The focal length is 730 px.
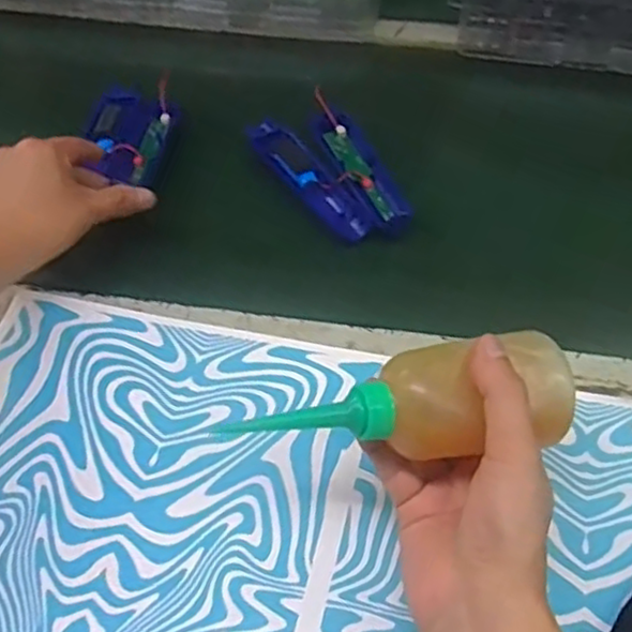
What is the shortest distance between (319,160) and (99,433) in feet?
0.992

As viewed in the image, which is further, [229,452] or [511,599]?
[229,452]

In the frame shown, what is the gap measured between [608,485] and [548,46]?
0.485 meters

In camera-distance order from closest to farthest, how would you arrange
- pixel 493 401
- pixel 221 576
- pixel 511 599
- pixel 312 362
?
pixel 511 599 → pixel 493 401 → pixel 221 576 → pixel 312 362

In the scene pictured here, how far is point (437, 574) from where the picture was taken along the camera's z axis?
339mm

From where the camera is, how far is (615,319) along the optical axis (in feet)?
1.855

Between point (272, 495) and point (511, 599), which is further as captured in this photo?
point (272, 495)

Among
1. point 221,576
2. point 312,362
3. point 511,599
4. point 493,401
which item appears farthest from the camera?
point 312,362

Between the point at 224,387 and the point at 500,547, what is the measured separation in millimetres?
234

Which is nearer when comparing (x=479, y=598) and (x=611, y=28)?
(x=479, y=598)

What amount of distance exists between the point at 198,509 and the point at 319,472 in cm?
7.5

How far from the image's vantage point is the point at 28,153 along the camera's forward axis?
50.6 centimetres

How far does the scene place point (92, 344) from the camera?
0.515 metres

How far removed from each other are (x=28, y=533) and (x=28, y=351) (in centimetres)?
13.7

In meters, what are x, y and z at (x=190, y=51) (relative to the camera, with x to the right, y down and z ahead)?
(-0.132, -0.279, 0.797)

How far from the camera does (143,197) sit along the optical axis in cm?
55.6

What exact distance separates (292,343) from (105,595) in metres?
0.203

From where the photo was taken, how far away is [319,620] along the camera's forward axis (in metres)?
0.388

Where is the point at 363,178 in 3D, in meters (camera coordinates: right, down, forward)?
(0.042, -0.117, 0.627)

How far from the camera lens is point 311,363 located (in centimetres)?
50.4

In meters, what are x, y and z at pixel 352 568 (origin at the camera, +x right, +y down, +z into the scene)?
(0.021, 0.144, 0.407)

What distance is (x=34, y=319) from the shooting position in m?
0.531

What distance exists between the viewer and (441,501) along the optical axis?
0.380 m
